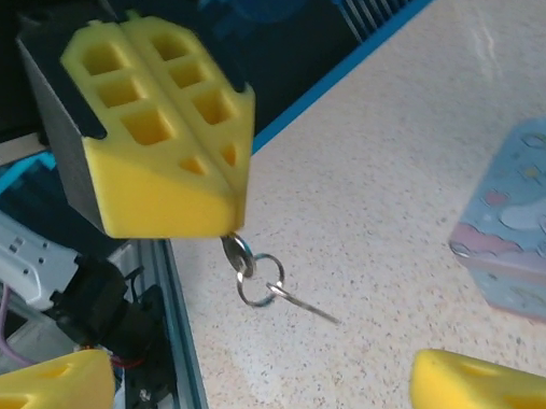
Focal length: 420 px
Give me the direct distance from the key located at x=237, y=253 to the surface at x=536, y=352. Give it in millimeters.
266 mm or so.
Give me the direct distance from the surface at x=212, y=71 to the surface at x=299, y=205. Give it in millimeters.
446 mm or so.
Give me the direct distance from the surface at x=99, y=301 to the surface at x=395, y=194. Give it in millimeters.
351 mm or so.
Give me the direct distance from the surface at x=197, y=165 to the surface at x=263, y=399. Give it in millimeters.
340 mm or so.
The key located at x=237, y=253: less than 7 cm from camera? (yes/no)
no
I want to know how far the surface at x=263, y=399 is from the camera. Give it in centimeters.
The surface at x=263, y=399 sits about 38.6 cm away.
